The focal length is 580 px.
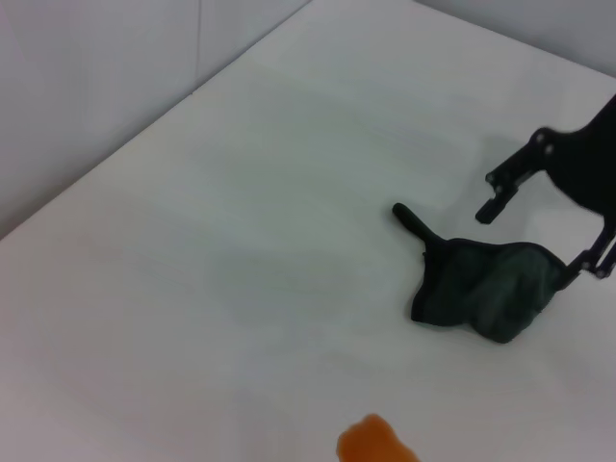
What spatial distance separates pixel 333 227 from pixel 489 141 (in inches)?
9.09

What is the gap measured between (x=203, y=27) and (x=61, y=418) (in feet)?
1.221

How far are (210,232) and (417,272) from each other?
17.1cm

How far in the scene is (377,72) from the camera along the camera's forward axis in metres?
0.676

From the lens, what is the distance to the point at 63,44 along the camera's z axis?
41.1cm

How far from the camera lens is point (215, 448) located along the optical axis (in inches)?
13.99

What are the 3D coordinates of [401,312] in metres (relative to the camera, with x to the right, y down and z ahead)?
(0.077, 0.060, 0.449)

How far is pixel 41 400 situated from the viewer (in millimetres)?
357

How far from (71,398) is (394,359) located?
0.214m

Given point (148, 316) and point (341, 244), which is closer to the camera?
point (148, 316)

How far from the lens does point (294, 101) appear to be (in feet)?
2.003

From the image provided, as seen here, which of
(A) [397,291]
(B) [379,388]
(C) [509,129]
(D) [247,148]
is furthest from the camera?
(C) [509,129]

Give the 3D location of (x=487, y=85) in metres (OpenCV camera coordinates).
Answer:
(0.220, -0.176, 0.699)

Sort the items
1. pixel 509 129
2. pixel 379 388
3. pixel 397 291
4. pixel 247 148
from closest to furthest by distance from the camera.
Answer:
pixel 379 388
pixel 397 291
pixel 247 148
pixel 509 129

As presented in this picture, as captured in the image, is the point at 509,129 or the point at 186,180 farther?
the point at 509,129

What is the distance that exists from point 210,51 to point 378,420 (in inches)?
15.58

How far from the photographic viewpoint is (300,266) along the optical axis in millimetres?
462

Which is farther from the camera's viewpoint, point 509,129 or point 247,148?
point 509,129

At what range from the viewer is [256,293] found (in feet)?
1.435

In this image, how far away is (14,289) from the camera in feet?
1.332

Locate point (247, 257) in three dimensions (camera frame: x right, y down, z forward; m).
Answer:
(-0.042, 0.019, 0.459)

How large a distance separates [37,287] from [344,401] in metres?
0.225

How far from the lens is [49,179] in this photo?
46.9 cm
